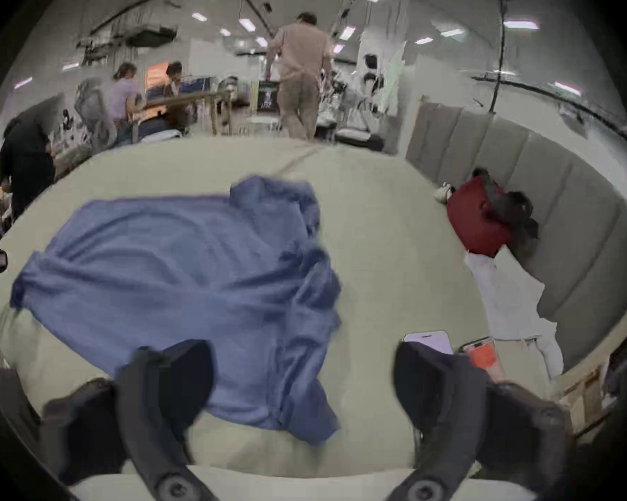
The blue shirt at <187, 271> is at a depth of 22.9 cm.
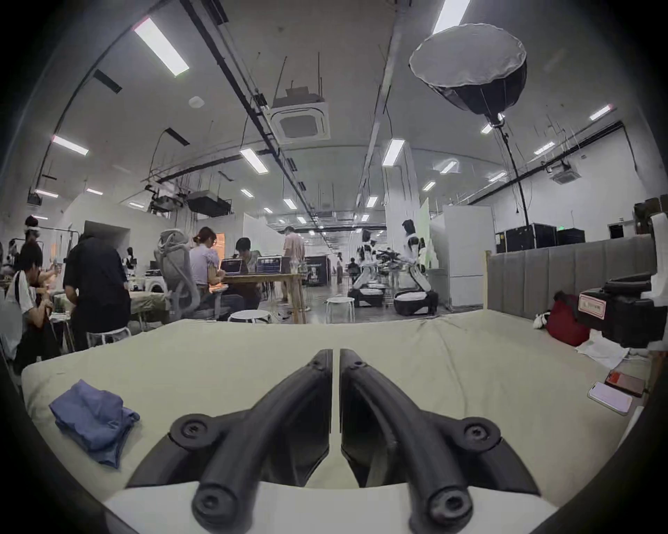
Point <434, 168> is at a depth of 612.5 cm.
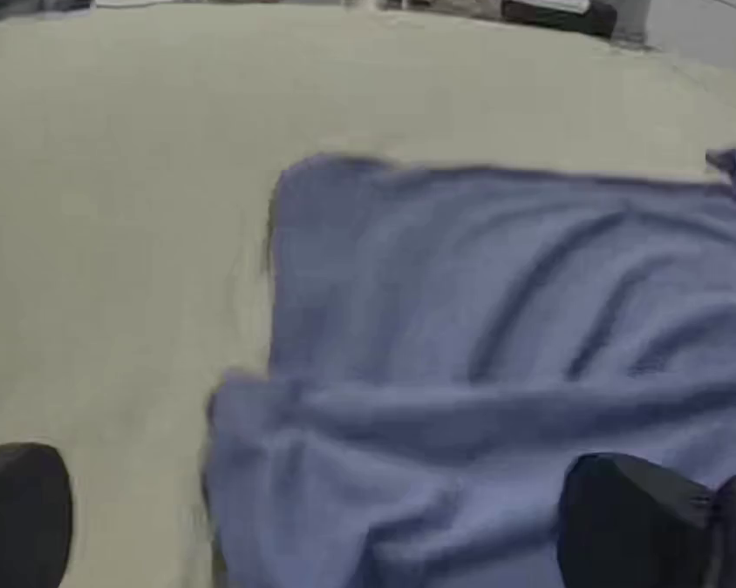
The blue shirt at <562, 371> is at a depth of 25.0 cm.
